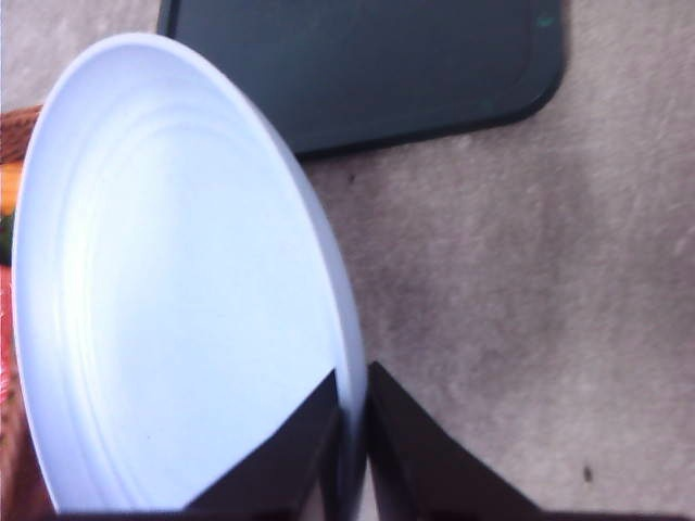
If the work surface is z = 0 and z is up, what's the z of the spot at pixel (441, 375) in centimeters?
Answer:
0.0
